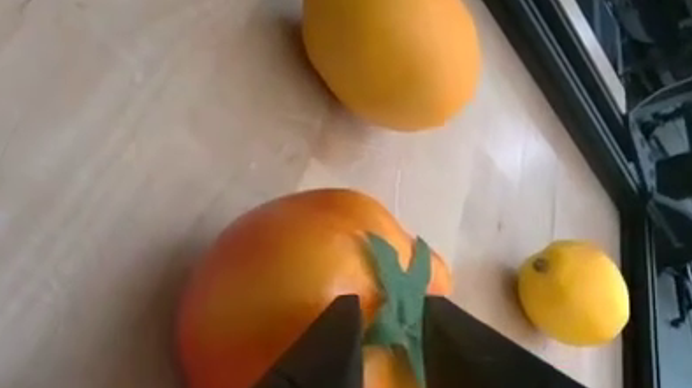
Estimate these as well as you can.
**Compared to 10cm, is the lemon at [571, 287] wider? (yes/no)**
no

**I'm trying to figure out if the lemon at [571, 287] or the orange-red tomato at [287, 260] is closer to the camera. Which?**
orange-red tomato

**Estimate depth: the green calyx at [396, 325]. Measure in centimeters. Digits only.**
12.0

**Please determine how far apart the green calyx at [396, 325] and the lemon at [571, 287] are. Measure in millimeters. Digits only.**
188

